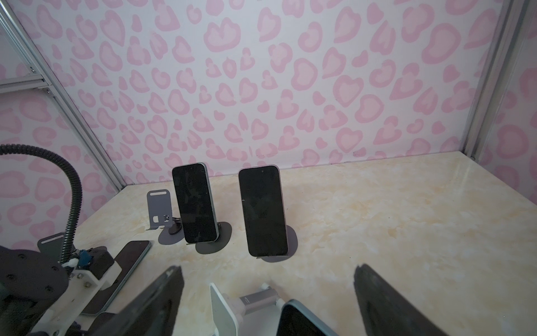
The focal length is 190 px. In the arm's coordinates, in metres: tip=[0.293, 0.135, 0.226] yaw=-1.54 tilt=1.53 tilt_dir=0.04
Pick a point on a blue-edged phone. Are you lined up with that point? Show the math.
Blue-edged phone: at (299, 321)
Spot straight below the gripper: below the picture
Offset right in the picture ≈ 0.008 m
Offset up in the picture ≈ 0.017 m
Picture right, in the arm's axes = (cos(yaw), sin(yaw)) = (cos(-1.54), sin(-1.54)) = (0.031, -1.000)
Picture up, in the arm's axes = (-sin(yaw), cos(yaw)) = (1.000, 0.031)
Move = offset right · picture right + offset up · picture up = 0.008 · (0.031, -1.000) + 0.017 · (1.000, 0.031) = (0.017, -0.007) m
Target = tip + move = (0.293, 0.135) + (0.017, -0.007) = (0.310, 0.128) m
Distance to move = √(0.017² + (-0.007)²) = 0.018 m
Lined up (within 0.02 m)? 0.018 < 0.02, so yes
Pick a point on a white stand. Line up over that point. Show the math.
White stand: at (230, 309)
Spot straight below the gripper: below the picture
Offset right in the picture ≈ -0.067 m
Offset up in the picture ≈ 0.049 m
Picture right, in the arm's axes = (cos(yaw), sin(yaw)) = (cos(-1.54), sin(-1.54)) = (0.031, -1.000)
Picture up, in the arm's axes = (-sin(yaw), cos(yaw)) = (1.000, 0.031)
Move = offset right · picture right + offset up · picture up = -0.067 · (0.031, -1.000) + 0.049 · (1.000, 0.031) = (0.047, 0.069) m
Target = tip + move = (0.293, 0.135) + (0.047, 0.069) = (0.340, 0.204) m
Distance to move = √(0.047² + 0.069²) = 0.083 m
Lined up before moving (within 0.02 m)? 0.083 ≥ 0.02, so no
